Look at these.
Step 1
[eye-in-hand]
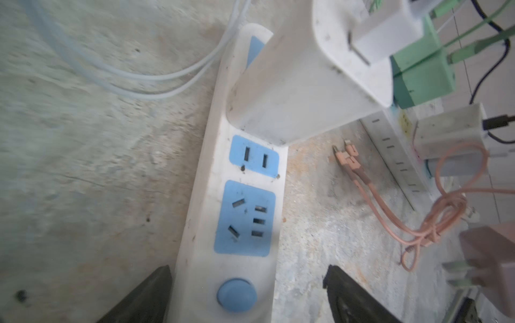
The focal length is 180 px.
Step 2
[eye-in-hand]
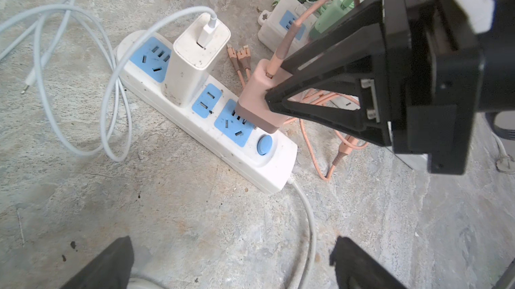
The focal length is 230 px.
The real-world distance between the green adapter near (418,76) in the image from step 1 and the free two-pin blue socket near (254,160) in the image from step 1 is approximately nine inches.
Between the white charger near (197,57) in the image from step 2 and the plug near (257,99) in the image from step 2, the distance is two inches.
